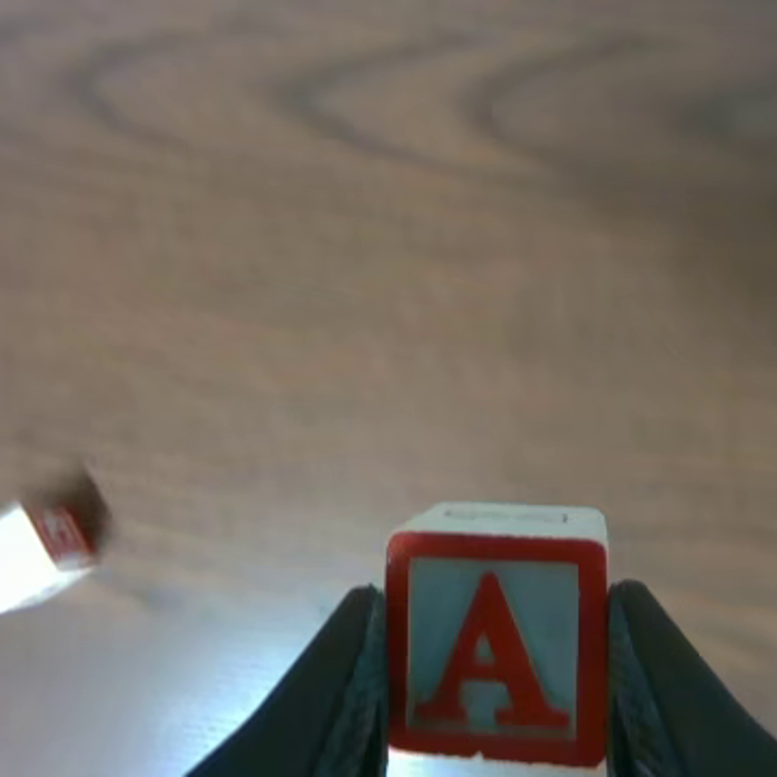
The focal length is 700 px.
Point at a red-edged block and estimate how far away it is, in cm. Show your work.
Location: (495, 564)
Endpoints: (389, 634), (605, 634)
Size in the image = 605 - 389 = 216 px
True size ≈ 2.6 cm
Distance = focal length * true size / size in the image = 700 * 2.6 / 216 = 8.4 cm
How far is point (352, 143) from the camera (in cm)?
33.3
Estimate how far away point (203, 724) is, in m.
0.30
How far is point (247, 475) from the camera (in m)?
0.32
